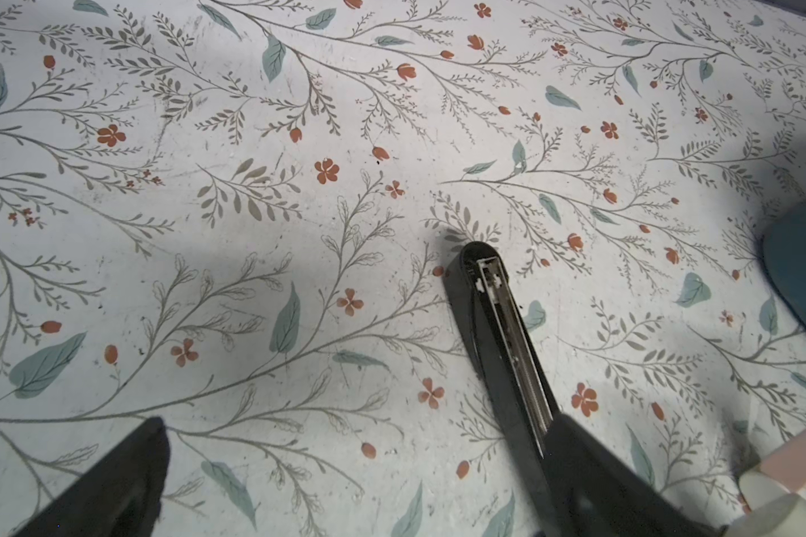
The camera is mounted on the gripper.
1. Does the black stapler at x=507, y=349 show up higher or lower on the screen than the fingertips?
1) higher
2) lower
1) higher
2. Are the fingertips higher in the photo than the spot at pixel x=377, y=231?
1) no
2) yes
1) no
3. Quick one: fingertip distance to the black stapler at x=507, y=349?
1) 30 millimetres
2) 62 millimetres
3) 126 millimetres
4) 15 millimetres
3) 126 millimetres
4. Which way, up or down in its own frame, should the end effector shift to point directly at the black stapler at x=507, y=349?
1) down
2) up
1) down
